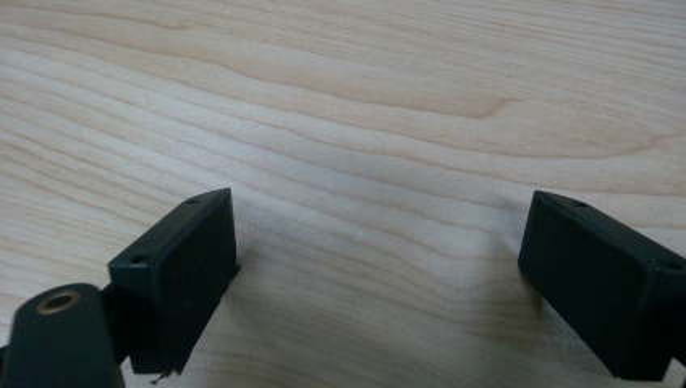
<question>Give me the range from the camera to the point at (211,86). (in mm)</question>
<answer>133</answer>
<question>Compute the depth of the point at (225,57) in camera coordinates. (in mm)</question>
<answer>140</answer>
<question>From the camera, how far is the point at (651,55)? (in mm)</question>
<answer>139</answer>
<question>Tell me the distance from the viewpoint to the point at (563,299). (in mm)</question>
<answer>75</answer>
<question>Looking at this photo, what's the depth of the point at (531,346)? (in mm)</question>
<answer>90</answer>
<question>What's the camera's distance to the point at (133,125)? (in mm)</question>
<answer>124</answer>
